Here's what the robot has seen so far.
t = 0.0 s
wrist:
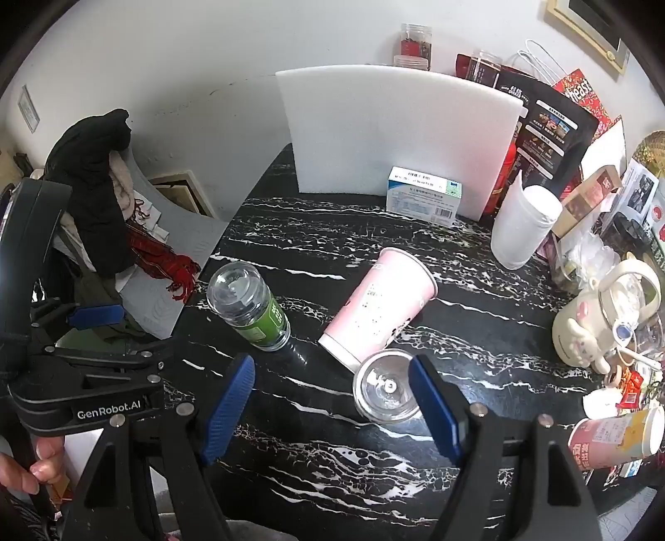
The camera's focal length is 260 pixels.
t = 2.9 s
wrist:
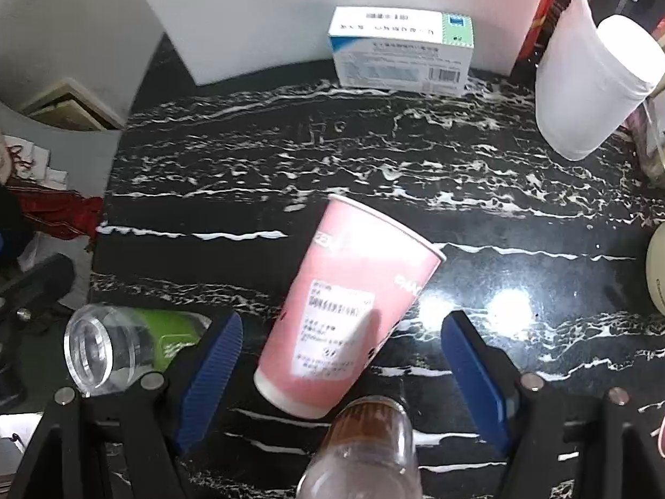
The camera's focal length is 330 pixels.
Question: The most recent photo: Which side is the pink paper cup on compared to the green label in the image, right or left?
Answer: Right

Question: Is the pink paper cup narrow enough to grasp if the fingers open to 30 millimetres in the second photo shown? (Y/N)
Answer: N

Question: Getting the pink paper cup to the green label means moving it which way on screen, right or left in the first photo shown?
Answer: Left

